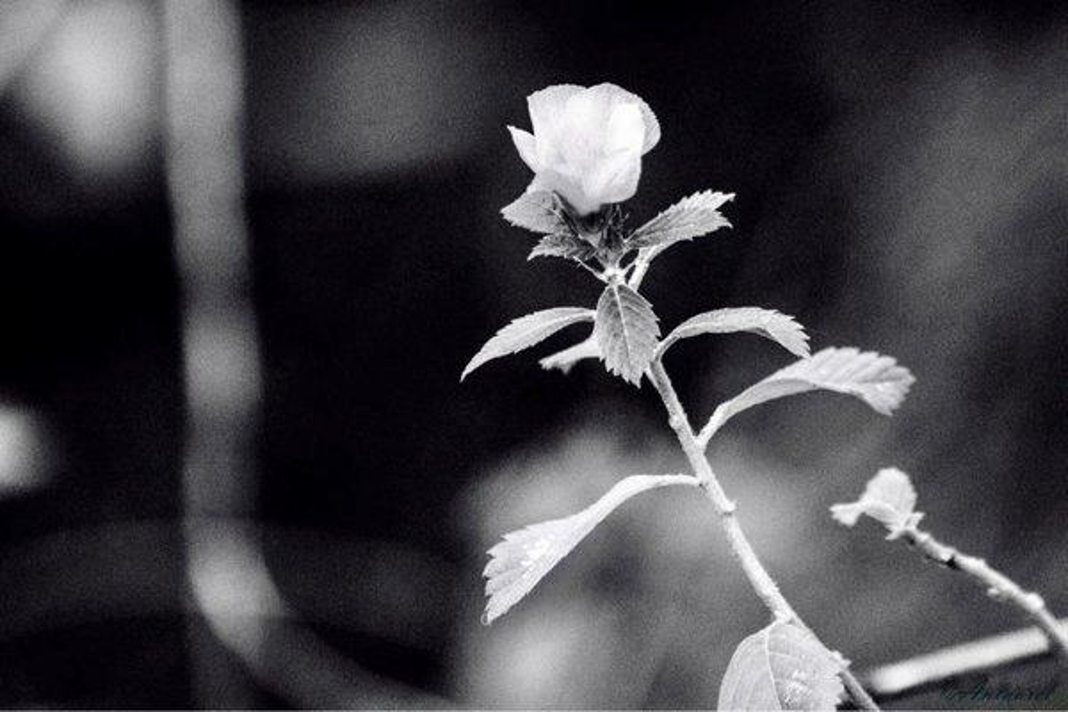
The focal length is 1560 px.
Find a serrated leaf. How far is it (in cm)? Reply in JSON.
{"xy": [554, 543], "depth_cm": 35.1}
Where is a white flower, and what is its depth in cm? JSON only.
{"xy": [586, 143], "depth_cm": 32.2}
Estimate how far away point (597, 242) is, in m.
0.342
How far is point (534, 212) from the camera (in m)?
0.344
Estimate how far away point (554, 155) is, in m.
0.324
